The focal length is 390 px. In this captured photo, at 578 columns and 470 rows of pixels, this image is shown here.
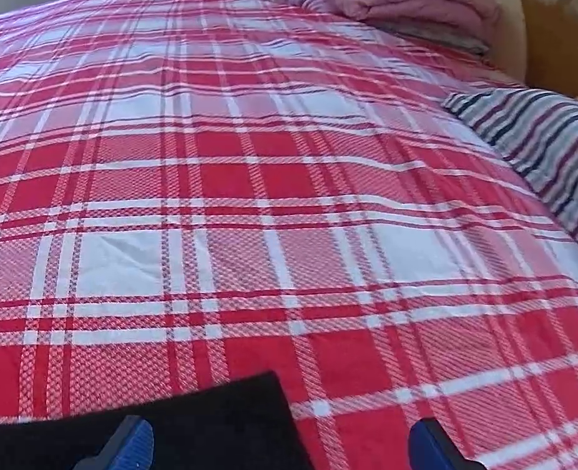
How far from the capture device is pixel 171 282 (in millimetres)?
178

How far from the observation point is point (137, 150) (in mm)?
249

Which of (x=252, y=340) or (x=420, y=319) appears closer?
(x=252, y=340)

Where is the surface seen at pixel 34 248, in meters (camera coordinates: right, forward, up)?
(-0.138, 0.177, -0.001)

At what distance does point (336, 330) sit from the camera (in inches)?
6.87

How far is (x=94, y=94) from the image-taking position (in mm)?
311

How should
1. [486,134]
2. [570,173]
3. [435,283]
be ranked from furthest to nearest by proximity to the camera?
[486,134], [570,173], [435,283]

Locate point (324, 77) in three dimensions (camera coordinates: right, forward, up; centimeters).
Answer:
(3.7, 38.5, 17.0)

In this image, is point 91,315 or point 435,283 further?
point 435,283

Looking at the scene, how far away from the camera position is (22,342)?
139 mm

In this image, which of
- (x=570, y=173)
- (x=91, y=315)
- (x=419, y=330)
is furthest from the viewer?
(x=570, y=173)

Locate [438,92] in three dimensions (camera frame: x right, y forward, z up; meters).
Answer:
(0.184, 0.435, 0.186)

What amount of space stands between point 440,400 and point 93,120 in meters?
0.309

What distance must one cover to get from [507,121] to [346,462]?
1.240 feet

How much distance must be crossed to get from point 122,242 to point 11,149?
0.160m

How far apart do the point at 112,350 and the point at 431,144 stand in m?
0.297

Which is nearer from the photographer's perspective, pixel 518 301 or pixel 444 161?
pixel 518 301

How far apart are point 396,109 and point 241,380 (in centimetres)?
30.7

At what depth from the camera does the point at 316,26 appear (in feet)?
1.817

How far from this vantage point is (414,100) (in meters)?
0.389

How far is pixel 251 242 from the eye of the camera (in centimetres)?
20.5

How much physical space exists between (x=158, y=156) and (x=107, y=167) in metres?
0.035

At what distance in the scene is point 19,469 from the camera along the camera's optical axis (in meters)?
0.098
